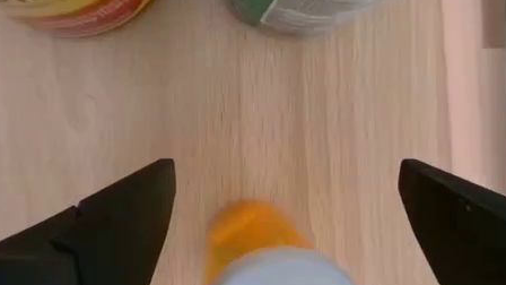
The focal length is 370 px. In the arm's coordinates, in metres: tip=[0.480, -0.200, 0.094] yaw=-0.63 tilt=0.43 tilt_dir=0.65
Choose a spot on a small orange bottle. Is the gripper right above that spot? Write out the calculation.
Small orange bottle: pixel (265, 260)
Going straight down, the gripper lands at: (268, 159)
Gap right in the image ≈ -0.011 m
Gap up in the image ≈ -0.018 m
Image right, in the arm's axes = (cos(yaw), sin(yaw)) = (cos(-0.63), sin(-0.63)) = (0.808, -0.589)
Image up, in the arm's axes = (-sin(yaw), cos(yaw)) = (0.589, 0.808)
Move = gap right * image right + gap up * image up = -0.011 * (0.808, -0.589) + (-0.018) * (0.589, 0.808) = (-0.019, -0.008) m
Goal = tip + move = (0.480, -0.200) + (-0.019, -0.008) = (0.461, -0.208) m
Length of the move = sqrt((-0.019)^2 + (-0.008)^2) = 0.021 m
Lined up (within 0.02 m)? 0.021 >= 0.02, so no
